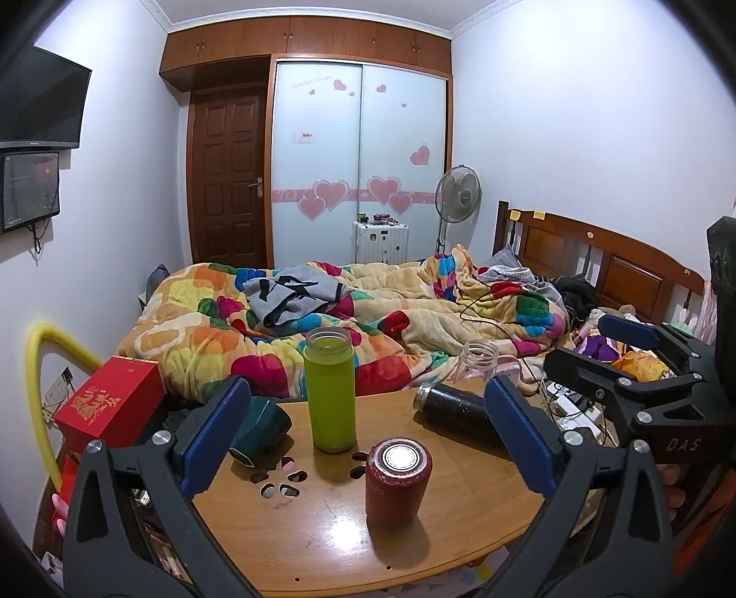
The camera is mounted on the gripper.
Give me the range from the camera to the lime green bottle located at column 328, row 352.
30.9 centimeters
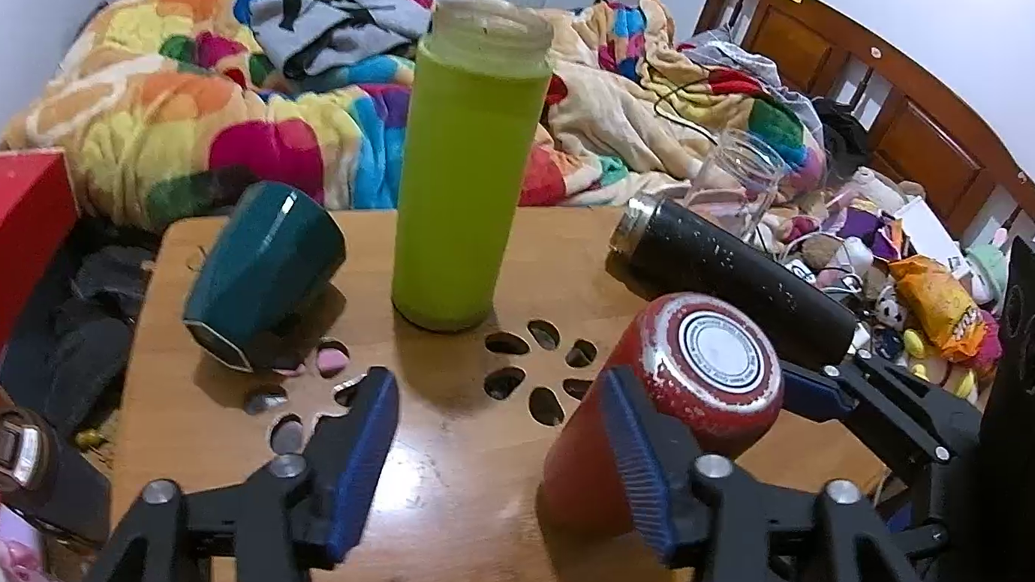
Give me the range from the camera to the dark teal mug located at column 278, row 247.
21.4 centimeters
